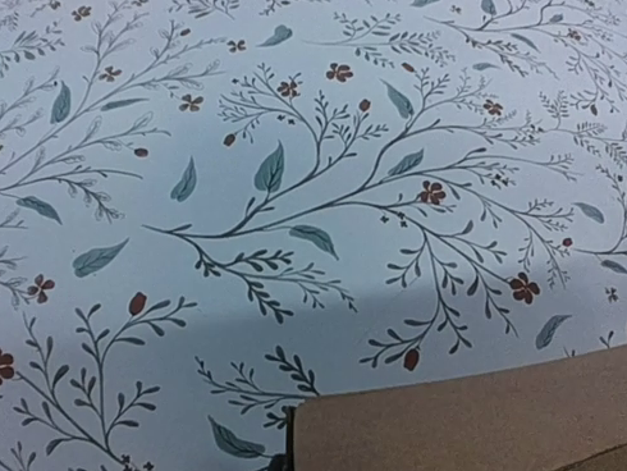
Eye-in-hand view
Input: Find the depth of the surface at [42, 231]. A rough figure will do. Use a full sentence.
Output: The camera depth at the surface at [42, 231] is 20 centimetres.
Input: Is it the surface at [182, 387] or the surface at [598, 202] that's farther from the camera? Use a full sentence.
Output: Between the surface at [182, 387] and the surface at [598, 202], the one lying at greater depth is the surface at [598, 202].
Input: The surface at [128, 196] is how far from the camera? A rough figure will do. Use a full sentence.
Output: The camera depth at the surface at [128, 196] is 21 centimetres.
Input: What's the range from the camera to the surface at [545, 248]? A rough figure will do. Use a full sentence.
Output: The surface at [545, 248] lies at roughly 23 centimetres from the camera.
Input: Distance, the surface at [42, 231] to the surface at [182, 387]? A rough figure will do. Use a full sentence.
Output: The real-world distance between the surface at [42, 231] and the surface at [182, 387] is approximately 11 centimetres.
